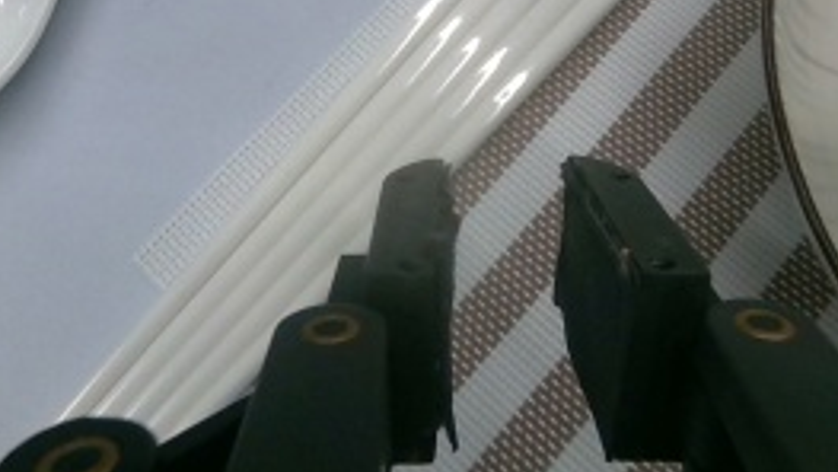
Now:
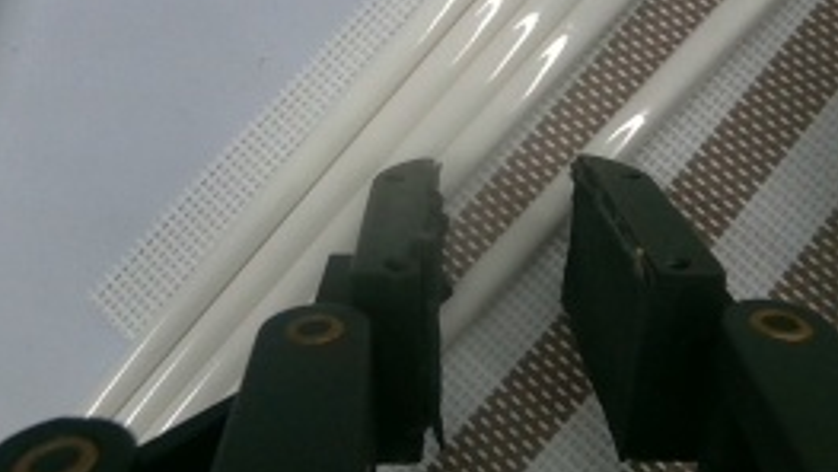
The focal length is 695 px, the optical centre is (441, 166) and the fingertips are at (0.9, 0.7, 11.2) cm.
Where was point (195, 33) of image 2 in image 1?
[219, 63]
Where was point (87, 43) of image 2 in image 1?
[137, 71]
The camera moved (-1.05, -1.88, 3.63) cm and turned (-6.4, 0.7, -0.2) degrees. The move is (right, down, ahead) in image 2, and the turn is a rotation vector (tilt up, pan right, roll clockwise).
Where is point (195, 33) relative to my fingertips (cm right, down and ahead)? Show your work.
In image 1: (219, 63)
Lens distortion: small
With the camera's turn undone = (219, 63) rotated by (6.4, -0.7, 0.2) degrees = (205, -19)
Disparity in y = -19 - 33 = -52 px
Pixels from centre = -19 - 166 = -185 px
Depth = (focal length × move down - pixels from centre × move ahead) / disparity = (695 × (-1.88) - (-185) × 3.63) / (-52) = (-1306.6 - (-671.55)) / (-52) = -635.05 / (-52) = 12.2 cm
Right of the camera = (x - centre x) × depth / focal length = (195 - 441) × 12.2 / 695 = -4.3 cm
Down from the camera = (y - centre y) × depth / focal length = (33 - 166) × 12.2 / 695 = -2.3 cm
Offset = (right, down, depth) - fingertips = (-4.3, -2.3, 12.2) - (0.9, 0.7, 11.2) = (-5.2, -3.0, 1.0) cm
Between the fingers? no
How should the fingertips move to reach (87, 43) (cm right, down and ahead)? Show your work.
In image 1: (137, 71)
Lens distortion: small
With the camera's turn undone = (137, 71) rotated by (6.4, -0.7, 0.2) degrees = (120, -12)
Disparity in y = -12 - 43 = -55 px
Pixels from centre = -12 - 166 = -178 px
Depth = (focal length × move down - pixels from centre × move ahead) / disparity = (695 × (-1.88) - (-178) × 3.63) / (-55) = (-1306.6 - (-646.14)) / (-55) = -660.46 / (-55) = 12.0 cm
Right of the camera = (x - centre x) × depth / focal length = (87 - 441) × 12.0 / 695 = -6.1 cm
Down from the camera = (y - centre y) × depth / focal length = (43 - 166) × 12.0 / 695 = -2.1 cm
Offset = (right, down, depth) - fingertips = (-6.1, -2.1, 12.0) - (0.9, 0.7, 11.2) = (-7.0, -2.8, 0.8) cm
Between the fingers? no
